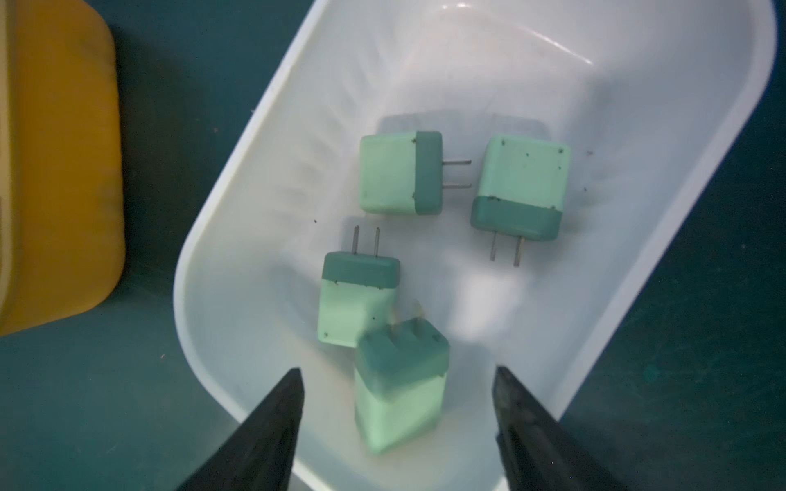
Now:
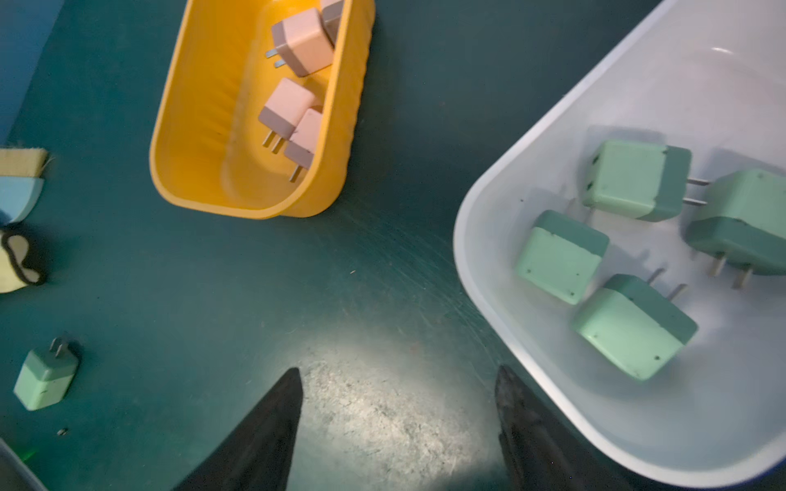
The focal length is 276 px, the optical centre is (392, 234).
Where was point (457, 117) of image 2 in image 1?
[231, 144]
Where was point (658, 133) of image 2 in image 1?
[429, 112]
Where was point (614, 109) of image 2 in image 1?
[379, 96]
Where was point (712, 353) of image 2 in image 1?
[509, 340]
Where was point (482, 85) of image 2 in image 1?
[248, 99]
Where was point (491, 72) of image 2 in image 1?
[254, 82]
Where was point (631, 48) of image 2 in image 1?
[313, 38]
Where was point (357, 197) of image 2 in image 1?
[148, 264]
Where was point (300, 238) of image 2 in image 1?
[98, 331]
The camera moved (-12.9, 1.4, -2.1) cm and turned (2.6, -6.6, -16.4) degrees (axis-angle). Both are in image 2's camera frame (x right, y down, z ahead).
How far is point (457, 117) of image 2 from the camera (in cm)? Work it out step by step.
Same point in image 1: (231, 144)
Lens distortion: small, but non-square pixels can throw off triangulation
Estimated depth ≈ 23.5 cm
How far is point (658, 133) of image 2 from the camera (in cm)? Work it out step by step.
Same point in image 1: (429, 112)
Lens distortion: small, but non-square pixels can throw off triangulation
Estimated depth ≈ 19.6 cm
